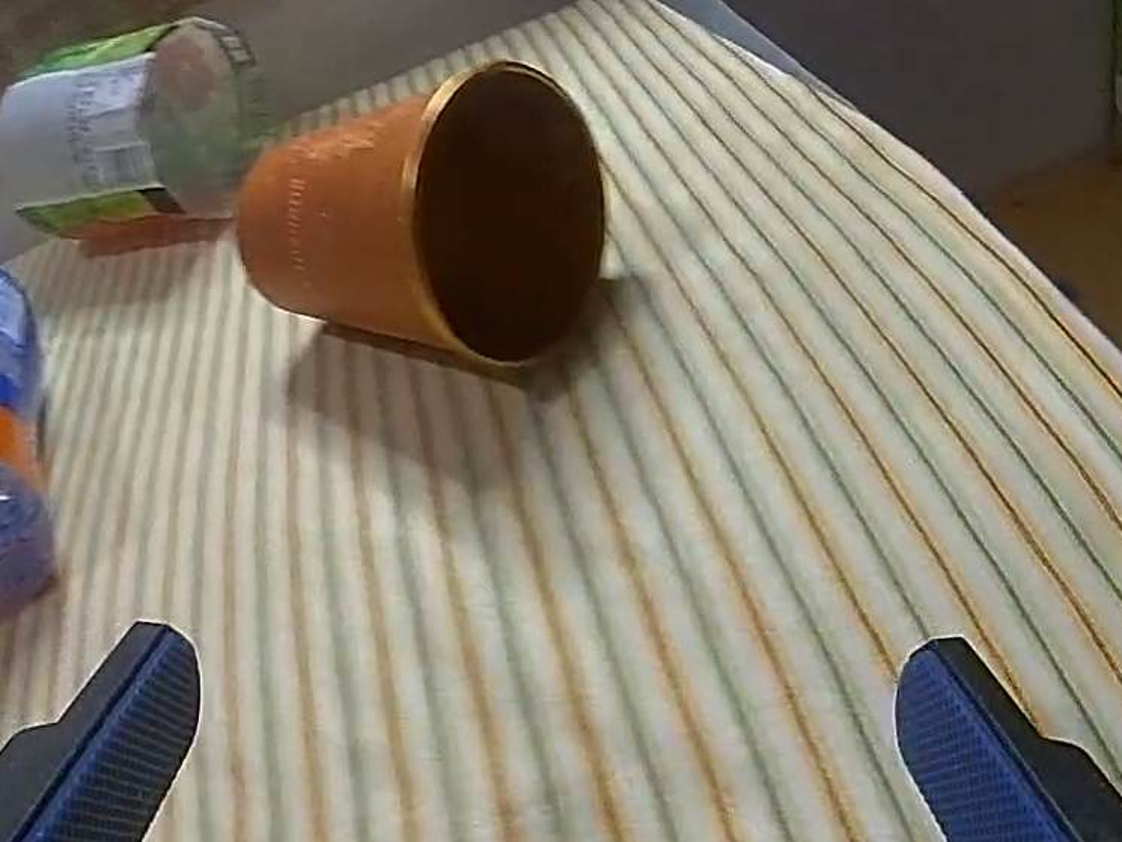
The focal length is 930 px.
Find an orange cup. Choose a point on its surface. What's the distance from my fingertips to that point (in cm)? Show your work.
Where the fingertips would meet: at (543, 626), depth ≈ 12.9 cm
Orange cup: at (375, 226), depth ≈ 20.3 cm
Ahead = object depth − fingertip depth = 20.3 − 12.9 = 7.4 cm
Right of the fingertips ≈ -3.7 cm
Down from the fingertips ≈ -6.9 cm
Distance = √(ahead² + right² + down²) = √(7.4² + (-3.7)² + (-6.9)²) = 10.8 cm
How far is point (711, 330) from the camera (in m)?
0.224
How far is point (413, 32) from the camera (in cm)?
42.3
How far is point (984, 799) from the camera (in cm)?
8.2
